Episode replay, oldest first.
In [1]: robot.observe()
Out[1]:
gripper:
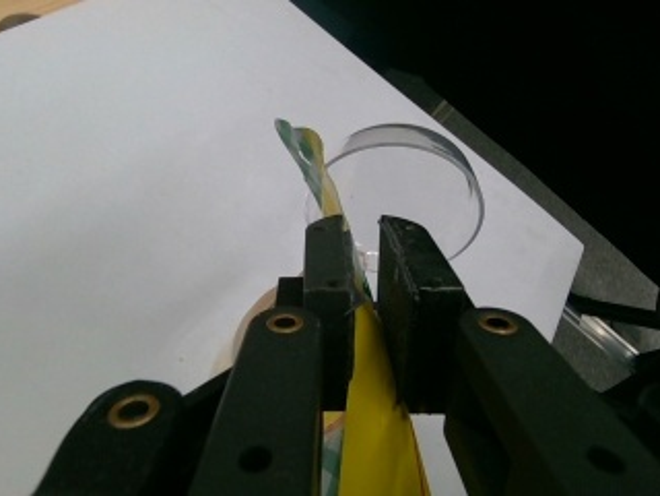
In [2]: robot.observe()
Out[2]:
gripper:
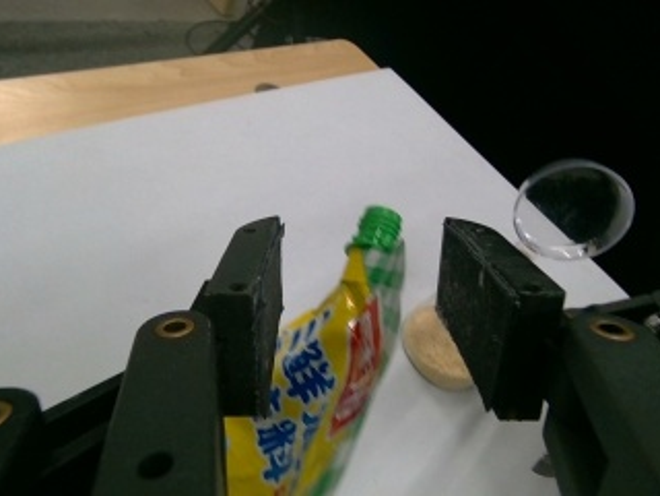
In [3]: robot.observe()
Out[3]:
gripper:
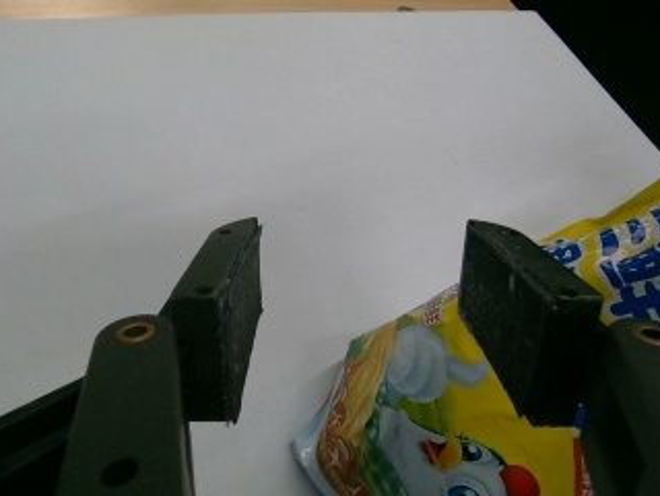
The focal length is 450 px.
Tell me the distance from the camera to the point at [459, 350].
148 millimeters
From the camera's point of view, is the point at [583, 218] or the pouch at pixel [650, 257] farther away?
The point at [583, 218]
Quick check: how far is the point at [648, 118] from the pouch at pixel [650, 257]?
746 millimeters
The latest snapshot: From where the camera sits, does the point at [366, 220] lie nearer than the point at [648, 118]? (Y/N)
Y
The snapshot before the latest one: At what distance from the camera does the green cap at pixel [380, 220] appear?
174 millimeters
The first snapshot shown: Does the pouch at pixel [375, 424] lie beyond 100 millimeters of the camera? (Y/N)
N
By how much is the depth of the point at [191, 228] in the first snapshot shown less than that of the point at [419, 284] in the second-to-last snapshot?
115 millimeters
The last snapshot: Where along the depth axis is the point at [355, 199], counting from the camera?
289 millimeters
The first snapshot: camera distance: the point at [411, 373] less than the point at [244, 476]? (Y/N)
N
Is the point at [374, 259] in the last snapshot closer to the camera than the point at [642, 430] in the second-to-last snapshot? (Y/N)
N
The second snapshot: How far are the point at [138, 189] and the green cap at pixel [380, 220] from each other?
252 millimeters
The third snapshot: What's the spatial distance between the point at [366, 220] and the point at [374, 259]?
28 millimeters
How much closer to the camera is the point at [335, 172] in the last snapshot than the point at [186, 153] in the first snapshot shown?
56 millimeters
